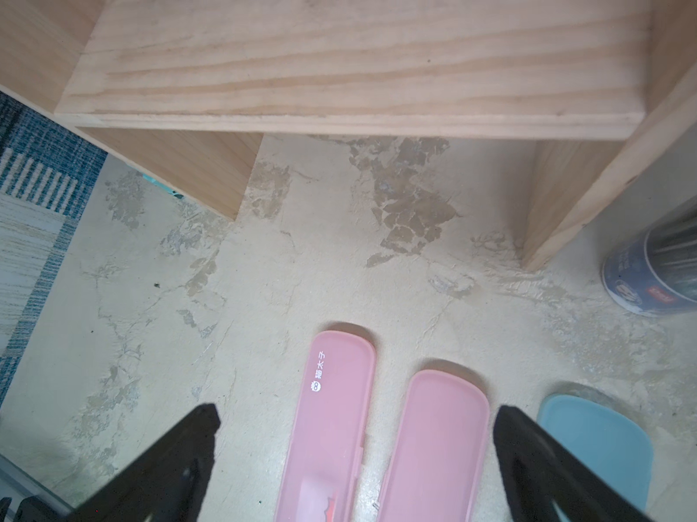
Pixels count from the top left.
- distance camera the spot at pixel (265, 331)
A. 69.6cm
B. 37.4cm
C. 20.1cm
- B
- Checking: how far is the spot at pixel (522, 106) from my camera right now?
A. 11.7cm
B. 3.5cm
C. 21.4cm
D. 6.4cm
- A
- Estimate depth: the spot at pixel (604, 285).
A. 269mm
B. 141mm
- A
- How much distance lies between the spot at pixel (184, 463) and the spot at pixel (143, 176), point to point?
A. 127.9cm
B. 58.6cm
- B
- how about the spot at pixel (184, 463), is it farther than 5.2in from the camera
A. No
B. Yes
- A
